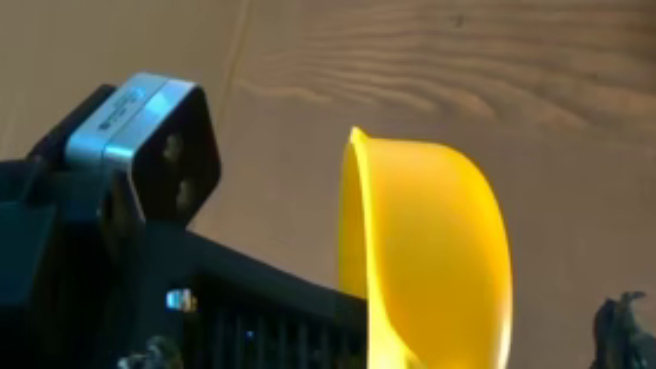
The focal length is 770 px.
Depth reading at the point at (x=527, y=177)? Estimated at 15.9 in.
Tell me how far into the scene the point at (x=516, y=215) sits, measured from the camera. 16.0 in or so.
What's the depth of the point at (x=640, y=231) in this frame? Looks like 13.0 in.
